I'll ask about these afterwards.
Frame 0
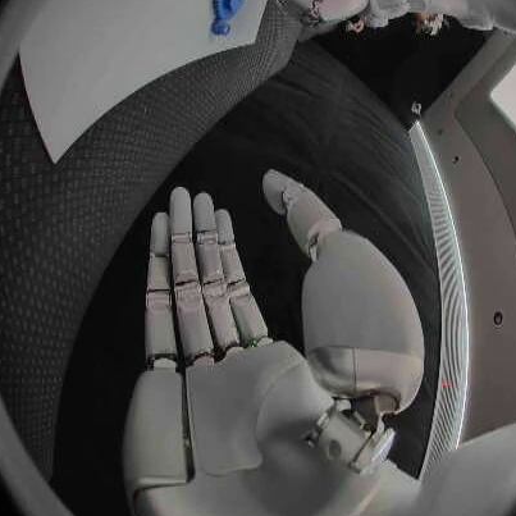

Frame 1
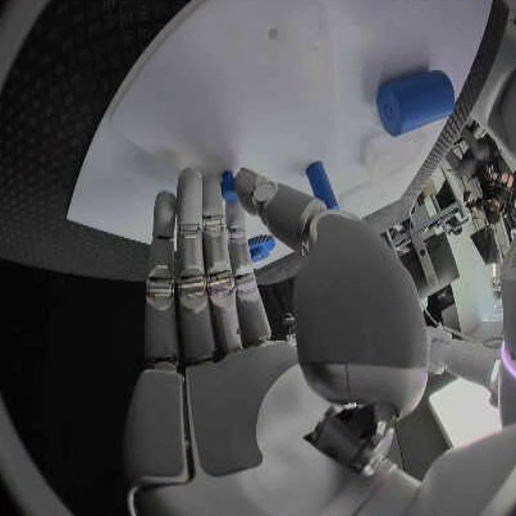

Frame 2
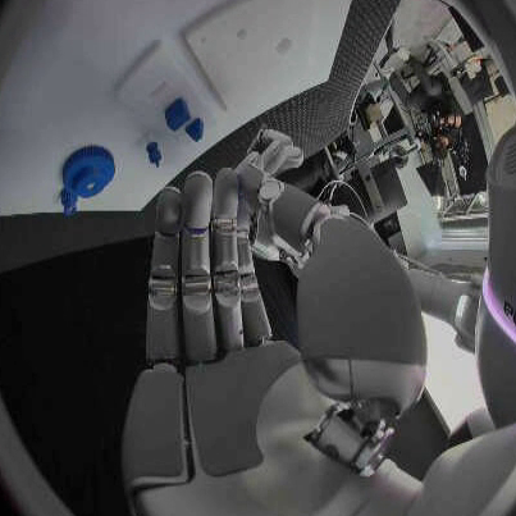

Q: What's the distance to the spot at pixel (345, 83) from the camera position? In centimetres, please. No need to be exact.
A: 23 centimetres.
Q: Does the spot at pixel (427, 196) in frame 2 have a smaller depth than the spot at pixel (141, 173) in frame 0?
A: No.
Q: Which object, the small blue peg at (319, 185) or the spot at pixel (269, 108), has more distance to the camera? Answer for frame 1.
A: The small blue peg at (319, 185).
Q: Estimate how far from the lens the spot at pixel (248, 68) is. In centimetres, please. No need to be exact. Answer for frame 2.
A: 14 centimetres.
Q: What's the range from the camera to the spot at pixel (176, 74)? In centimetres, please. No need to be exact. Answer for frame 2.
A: 11 centimetres.
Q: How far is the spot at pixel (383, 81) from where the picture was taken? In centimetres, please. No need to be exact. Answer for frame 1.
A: 7 centimetres.
